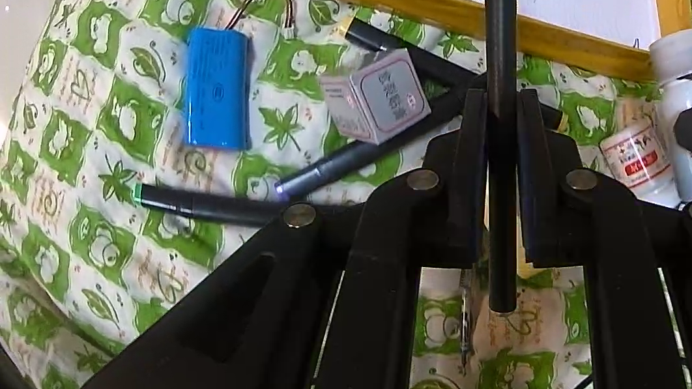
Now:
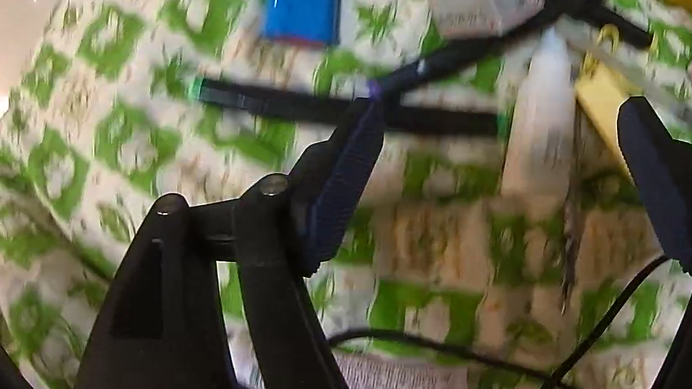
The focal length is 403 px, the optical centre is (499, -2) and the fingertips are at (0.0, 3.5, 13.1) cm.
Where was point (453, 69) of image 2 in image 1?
[352, 169]
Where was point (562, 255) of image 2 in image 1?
[461, 329]
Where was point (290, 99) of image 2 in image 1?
[214, 201]
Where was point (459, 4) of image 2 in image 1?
[346, 116]
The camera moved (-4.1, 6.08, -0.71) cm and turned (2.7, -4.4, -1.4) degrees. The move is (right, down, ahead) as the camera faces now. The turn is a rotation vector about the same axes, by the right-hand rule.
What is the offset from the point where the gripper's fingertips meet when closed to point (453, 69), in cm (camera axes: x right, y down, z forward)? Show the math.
Same point in image 1: (352, 169)
Lens distortion: too large to triangulate
Depth: about 19.1 cm
Right of the camera = (x - centre x) * depth / focal length = (453 - 499) * 19.1 / 403 = -2.2 cm
Down from the camera = (y - centre y) * depth / focal length = (69 - (-2)) * 19.1 / 403 = 3.4 cm
Offset = (right, down, depth) - fingertips = (-2.2, 3.4, 19.1) - (0.0, 3.5, 13.1) = (-2.2, -0.1, 6.0) cm
Between the fingers? no
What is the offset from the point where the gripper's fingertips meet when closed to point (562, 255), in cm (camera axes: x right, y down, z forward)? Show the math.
Same point in image 1: (461, 329)
Lens distortion: too large to triangulate
Depth: about 15.5 cm
Right of the camera: about 2.9 cm
Down from the camera: about 11.7 cm
Offset = (right, down, depth) - fingertips = (2.9, 11.7, 15.5) - (0.0, 3.5, 13.1) = (2.9, 8.2, 2.4) cm
Between the fingers? no
